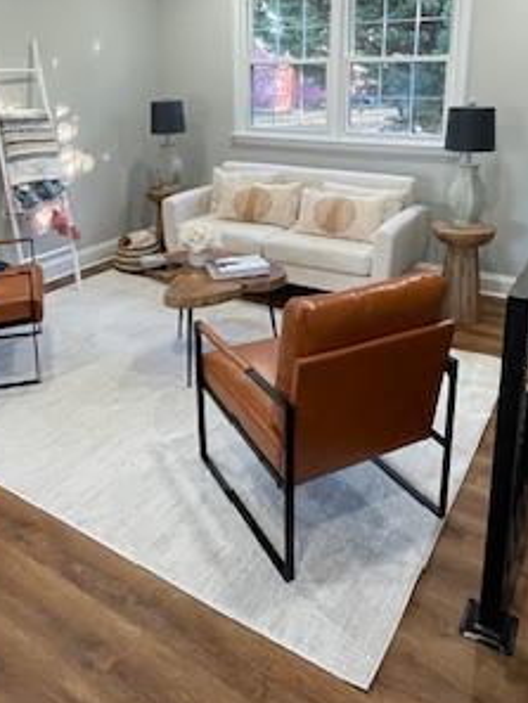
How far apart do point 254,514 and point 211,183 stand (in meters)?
3.55

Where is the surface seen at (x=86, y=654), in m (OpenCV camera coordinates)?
(-0.52, 0.83, 2.01)

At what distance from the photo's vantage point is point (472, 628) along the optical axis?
208 cm

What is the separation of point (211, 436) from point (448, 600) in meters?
1.18

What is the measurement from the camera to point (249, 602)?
2165 millimetres

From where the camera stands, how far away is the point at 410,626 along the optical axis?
6.95ft

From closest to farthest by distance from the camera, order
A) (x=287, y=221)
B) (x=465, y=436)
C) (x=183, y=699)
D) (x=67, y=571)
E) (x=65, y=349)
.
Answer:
(x=183, y=699)
(x=67, y=571)
(x=465, y=436)
(x=65, y=349)
(x=287, y=221)

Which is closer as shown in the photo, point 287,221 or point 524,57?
point 524,57

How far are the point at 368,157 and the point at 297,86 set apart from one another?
895 millimetres

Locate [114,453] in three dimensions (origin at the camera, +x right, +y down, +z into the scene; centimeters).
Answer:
(-66, 40, 284)

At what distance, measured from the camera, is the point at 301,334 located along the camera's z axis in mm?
1886

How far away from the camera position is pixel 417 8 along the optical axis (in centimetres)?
412

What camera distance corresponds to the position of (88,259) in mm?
5248

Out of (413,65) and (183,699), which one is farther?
(413,65)

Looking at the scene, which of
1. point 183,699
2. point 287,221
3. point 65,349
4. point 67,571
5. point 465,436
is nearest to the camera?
point 183,699

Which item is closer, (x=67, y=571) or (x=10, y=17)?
(x=67, y=571)

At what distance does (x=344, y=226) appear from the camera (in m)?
4.27

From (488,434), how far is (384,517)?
0.81 meters

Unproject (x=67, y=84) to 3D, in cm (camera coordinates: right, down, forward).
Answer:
(-161, -219, 454)

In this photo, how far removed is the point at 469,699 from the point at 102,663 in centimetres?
100

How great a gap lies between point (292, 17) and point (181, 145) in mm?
1605

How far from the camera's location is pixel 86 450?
2.85m

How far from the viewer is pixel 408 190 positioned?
439 cm
